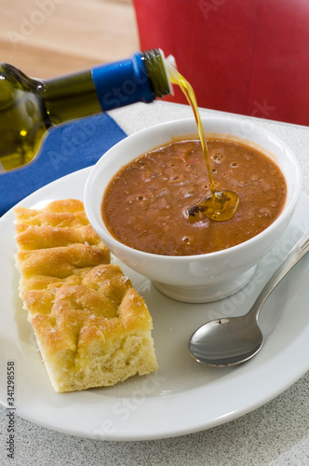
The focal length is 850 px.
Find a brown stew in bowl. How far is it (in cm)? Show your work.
Pixel: (181, 186)
Opposite edges: (101, 211), (284, 183)
Size in the image = √((284 − 101)² + (211 − 183)²) = 185 px
Actual size ≈ 12.7 cm
Depth = focal length × actual size / size in the image = 850 × 12.7 / 185 = 58.4 cm
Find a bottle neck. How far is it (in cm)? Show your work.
Pixel: (106, 87)
Opposite edges: (45, 104), (166, 71)
Size in the image = √((166 − 45)² + (104 − 71)²) = 125 px
Actual size ≈ 7.5 cm
Depth = focal length × actual size / size in the image = 850 × 7.5 / 125 = 51.0 cm
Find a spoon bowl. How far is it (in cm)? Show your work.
Pixel: (233, 338)
Opposite edges: (190, 349), (261, 334)
Size in the image = √((261 − 190)² + (349 − 334)²) = 73 px
Actual size ≈ 4.6 cm
Depth = focal length × actual size / size in the image = 850 × 4.6 / 73 = 53.6 cm
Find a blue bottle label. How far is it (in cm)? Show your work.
Pixel: (122, 83)
Opposite edges: (96, 89), (147, 77)
Size in the image = √((147 − 96)² + (89 − 77)²) = 52 px
Actual size ≈ 3.1 cm
Depth = focal length × actual size / size in the image = 850 × 3.1 / 52 = 50.7 cm
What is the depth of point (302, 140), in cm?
74.2
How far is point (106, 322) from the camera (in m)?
0.53
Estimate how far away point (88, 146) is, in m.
0.76
